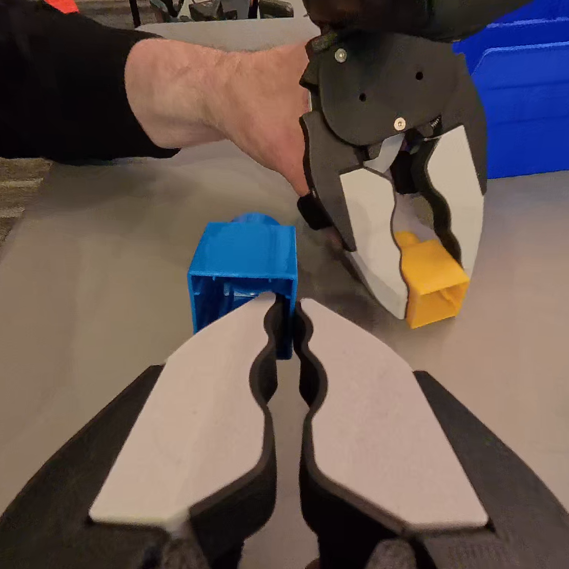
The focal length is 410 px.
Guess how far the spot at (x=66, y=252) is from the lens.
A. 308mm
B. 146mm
A
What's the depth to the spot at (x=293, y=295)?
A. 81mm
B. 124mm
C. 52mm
B
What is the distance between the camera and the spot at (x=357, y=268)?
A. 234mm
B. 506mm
A
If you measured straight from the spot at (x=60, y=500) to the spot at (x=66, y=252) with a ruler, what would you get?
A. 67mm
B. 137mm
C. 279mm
C
